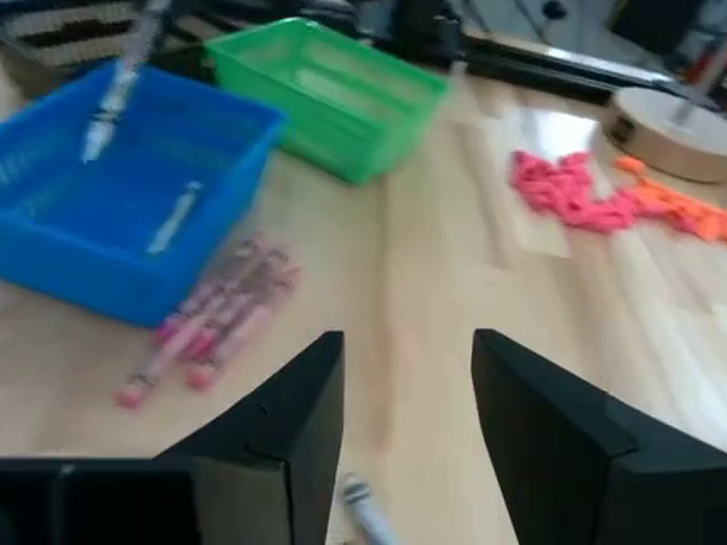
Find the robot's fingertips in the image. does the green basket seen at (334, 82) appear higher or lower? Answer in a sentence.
The green basket seen at (334, 82) is higher in the image.
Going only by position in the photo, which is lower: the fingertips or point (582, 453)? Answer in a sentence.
In the photo, point (582, 453) appears lower than the fingertips.
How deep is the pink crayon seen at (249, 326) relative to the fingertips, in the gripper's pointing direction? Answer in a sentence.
Along where the gripper points, the separation between its tips and the pink crayon seen at (249, 326) is 13.0 cm.
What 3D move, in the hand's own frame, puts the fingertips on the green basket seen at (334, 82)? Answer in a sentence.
To bring the fingertips to the green basket seen at (334, 82), the gripper must move 3.9 cm left, 4.1 cm up and 36.8 cm forward.
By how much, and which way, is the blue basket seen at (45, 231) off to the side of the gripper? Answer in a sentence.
The side offset from the fingertips to the blue basket seen at (45, 231) works out to 13.5 cm left.
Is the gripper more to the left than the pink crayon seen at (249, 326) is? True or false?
False.
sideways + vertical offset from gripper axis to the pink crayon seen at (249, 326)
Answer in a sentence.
In the gripper's own frame, pointing the fingers straight at the pink crayon seen at (249, 326) calls for a shift of 6.8 cm left and 6.4 cm down.
